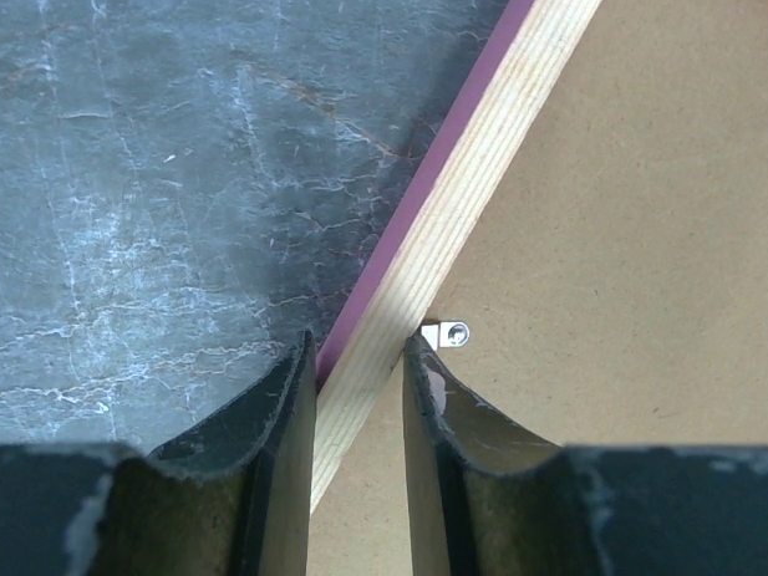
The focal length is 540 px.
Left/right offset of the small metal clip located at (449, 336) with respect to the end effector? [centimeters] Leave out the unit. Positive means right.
2.7
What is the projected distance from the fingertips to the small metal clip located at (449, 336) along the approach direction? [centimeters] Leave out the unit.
1.0
